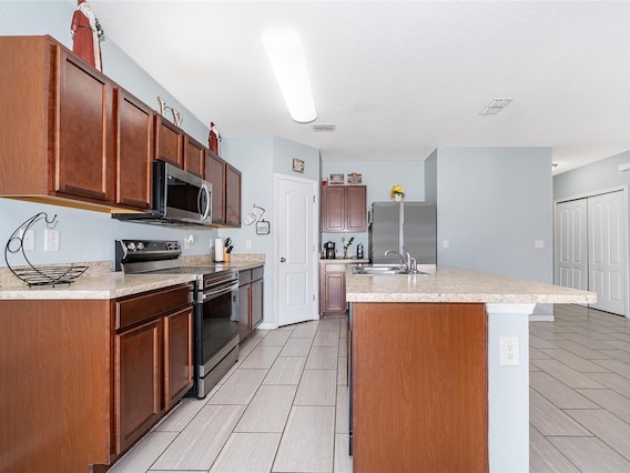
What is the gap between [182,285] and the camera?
7.86 feet

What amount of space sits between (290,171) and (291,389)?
3012 mm

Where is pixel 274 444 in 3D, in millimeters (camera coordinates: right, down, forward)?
(-225, 1166, 2010)

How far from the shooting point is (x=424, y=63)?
9.20 ft

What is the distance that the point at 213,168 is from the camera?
3.73m

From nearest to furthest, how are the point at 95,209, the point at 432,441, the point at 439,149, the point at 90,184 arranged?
the point at 432,441 < the point at 90,184 < the point at 95,209 < the point at 439,149

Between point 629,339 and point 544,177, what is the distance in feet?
7.70

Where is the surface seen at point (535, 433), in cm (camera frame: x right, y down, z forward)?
(131, 117, 206)

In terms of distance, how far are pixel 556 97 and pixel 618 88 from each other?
0.49 m

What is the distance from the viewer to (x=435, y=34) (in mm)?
2413

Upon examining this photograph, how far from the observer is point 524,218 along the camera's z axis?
5120 millimetres

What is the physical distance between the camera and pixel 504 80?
3059mm

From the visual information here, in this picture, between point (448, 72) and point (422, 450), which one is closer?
point (422, 450)

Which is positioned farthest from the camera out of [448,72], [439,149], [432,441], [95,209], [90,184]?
[439,149]

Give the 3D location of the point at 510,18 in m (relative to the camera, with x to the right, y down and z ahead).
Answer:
(1.24, -1.38, 2.21)

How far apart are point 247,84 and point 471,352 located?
284cm

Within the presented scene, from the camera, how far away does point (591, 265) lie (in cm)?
595

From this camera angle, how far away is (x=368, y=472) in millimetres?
1571

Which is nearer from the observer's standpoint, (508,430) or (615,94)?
(508,430)

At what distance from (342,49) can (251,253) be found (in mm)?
2826

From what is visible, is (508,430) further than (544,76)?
No

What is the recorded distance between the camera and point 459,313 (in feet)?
5.17

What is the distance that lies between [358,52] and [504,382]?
2.36 metres
